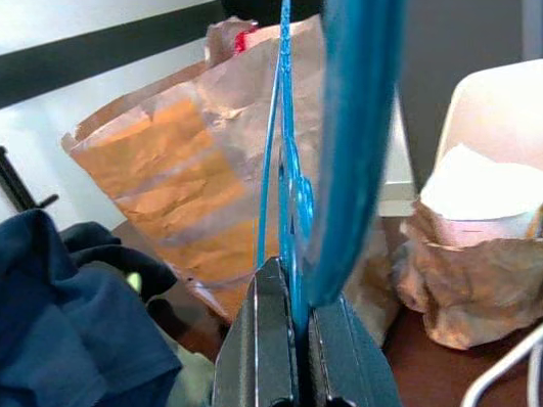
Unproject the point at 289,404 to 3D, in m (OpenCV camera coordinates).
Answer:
(0.003, 0.031, 0.062)

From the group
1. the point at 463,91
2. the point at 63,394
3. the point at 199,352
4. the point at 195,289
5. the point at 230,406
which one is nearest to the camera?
the point at 230,406

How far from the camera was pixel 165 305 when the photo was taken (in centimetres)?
50.9

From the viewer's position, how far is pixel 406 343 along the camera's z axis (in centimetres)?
34.2

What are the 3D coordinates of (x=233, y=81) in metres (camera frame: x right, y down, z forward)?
(-0.028, -0.090, 0.306)

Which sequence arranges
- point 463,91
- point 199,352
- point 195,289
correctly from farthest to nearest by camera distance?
point 463,91 > point 199,352 > point 195,289

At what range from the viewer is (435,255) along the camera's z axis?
0.305 meters

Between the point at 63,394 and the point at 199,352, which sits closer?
the point at 63,394

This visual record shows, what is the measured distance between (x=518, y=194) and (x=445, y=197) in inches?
1.93

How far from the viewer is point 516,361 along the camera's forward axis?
11.44 inches

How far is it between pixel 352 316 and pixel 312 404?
1.7cm

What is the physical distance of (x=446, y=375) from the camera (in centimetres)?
30.4

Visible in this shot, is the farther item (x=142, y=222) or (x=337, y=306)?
(x=142, y=222)

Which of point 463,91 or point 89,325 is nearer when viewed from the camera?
point 89,325

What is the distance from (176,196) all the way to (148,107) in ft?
0.213

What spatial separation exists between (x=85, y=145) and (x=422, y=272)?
0.899ft

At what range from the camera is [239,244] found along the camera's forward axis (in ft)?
0.993

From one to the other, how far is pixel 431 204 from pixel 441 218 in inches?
0.54

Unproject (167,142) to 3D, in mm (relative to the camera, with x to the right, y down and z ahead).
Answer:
(-73, -43, 289)

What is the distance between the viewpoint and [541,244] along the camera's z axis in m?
0.295

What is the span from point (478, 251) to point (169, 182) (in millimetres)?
219

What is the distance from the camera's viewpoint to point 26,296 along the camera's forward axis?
301 mm

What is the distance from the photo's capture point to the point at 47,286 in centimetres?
31.8
